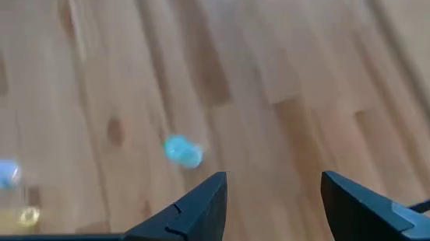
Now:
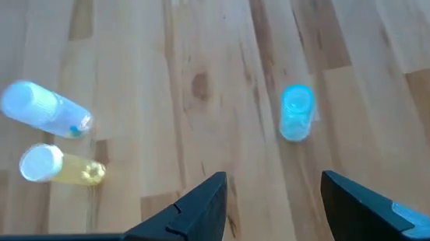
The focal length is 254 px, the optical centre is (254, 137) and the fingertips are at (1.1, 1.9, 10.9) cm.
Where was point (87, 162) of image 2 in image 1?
[22, 209]
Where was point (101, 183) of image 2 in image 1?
[38, 223]
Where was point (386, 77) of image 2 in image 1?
[260, 107]
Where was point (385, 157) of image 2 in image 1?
[259, 169]
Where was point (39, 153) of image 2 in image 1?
out of view
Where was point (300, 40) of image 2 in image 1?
[192, 83]
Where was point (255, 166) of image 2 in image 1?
[164, 192]
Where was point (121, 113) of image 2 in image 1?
[47, 162]
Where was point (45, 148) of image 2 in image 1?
out of view
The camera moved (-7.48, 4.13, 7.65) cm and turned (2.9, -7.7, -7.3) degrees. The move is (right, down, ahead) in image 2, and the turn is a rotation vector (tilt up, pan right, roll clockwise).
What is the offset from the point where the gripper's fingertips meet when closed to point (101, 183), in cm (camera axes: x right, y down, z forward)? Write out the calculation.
In image 1: (38, 223)
Lens distortion: small, but the point shifts too little to triangulate reliably
Estimated depth: about 23.8 cm
Right of the camera: about -14.5 cm
Down from the camera: about 4.3 cm
From the fingertips = (right, down, depth) - fingertips = (-14.5, 4.3, 23.8) - (1.1, 1.9, 10.9) = (-15.6, 2.4, 12.9) cm
Between the fingers? no
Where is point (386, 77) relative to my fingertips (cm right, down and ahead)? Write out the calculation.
In image 1: (260, 107)
Lens distortion: small
Corrected for the turn = (260, 107) rotated by (-2.9, 7.7, 7.3) degrees = (297, 123)
Parallax in x = 297 - 386 = -89 px
Pixels from centre = 297 - 254 = 43 px
Depth = (focal length * move right - pixels from centre * move ahead) / parallax = (254 * (-7.48) - 43 * 7.65) / (-89) = (-1899.92 - 328.95) / (-89) = -2228.87 / (-89) = 25.0 cm
Right of the camera: about 13.1 cm
Down from the camera: about -6.0 cm
From the fingertips = (right, down, depth) - fingertips = (13.1, -6.0, 25.0) - (1.1, 1.9, 10.9) = (12.0, -7.9, 14.1) cm
Between the fingers? no
